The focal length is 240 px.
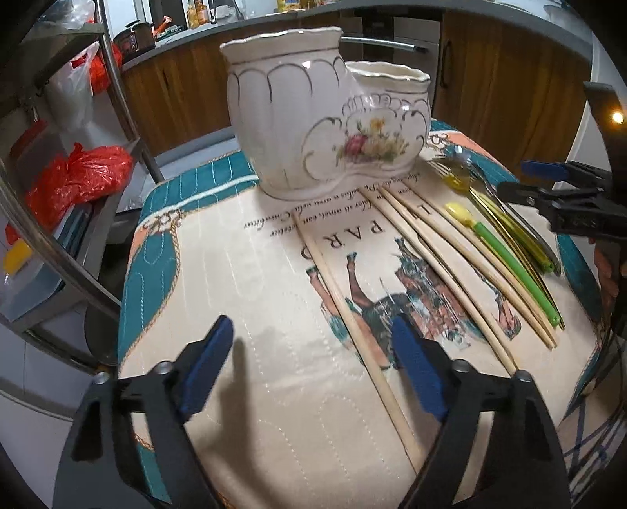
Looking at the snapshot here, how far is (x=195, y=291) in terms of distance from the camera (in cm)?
14.9

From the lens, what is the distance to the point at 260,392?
10.9 cm

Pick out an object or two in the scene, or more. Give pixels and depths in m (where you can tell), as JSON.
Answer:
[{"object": "cream ceramic holder", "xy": [314, 118], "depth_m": 0.131}, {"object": "metal rack", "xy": [118, 98]}, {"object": "quilted cloth", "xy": [243, 274], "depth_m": 0.154}]

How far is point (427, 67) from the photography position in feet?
1.515

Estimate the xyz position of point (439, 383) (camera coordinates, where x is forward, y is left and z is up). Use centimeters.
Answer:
(6.2, -4.2, -4.1)

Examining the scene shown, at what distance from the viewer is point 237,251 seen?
16.6 centimetres

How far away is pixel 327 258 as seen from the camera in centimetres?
15.7

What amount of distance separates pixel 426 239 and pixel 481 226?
5.3 centimetres

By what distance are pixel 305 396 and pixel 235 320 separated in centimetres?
6.0

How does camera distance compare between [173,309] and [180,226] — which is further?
[180,226]

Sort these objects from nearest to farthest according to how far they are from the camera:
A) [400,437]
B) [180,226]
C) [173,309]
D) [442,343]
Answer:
[400,437] → [442,343] → [173,309] → [180,226]

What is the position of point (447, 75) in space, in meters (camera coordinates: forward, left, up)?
(0.421, -0.362, 0.479)

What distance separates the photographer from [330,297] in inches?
5.54

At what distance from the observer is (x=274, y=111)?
125mm

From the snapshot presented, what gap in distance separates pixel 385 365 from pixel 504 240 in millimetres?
148

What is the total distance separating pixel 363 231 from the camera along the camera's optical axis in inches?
6.67

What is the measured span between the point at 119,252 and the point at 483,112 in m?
1.064

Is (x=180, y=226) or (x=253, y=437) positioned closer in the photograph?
(x=253, y=437)
